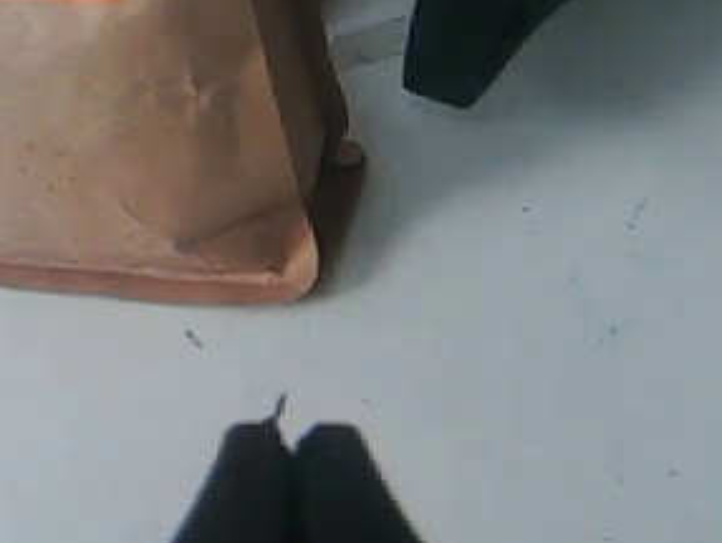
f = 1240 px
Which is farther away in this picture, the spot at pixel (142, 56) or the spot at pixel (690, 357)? spot at pixel (690, 357)
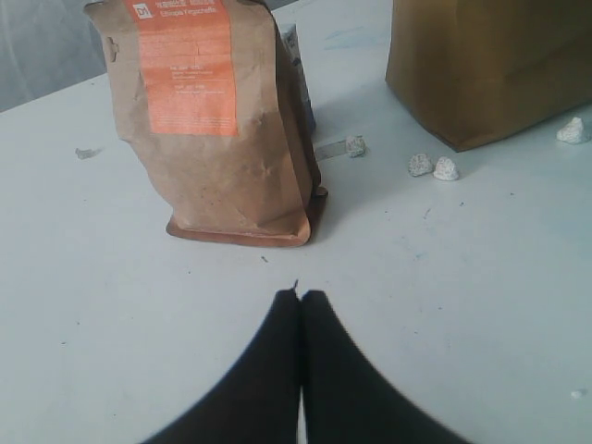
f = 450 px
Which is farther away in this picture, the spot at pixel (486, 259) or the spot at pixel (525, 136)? spot at pixel (525, 136)
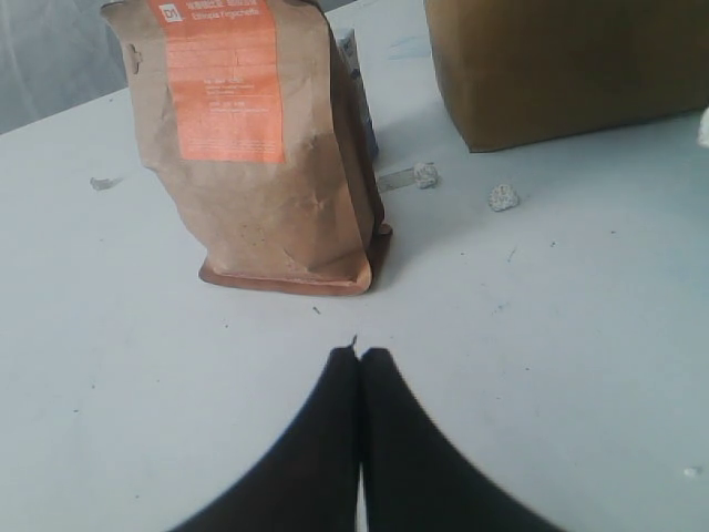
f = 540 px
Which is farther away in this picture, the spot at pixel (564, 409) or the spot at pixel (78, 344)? spot at pixel (78, 344)
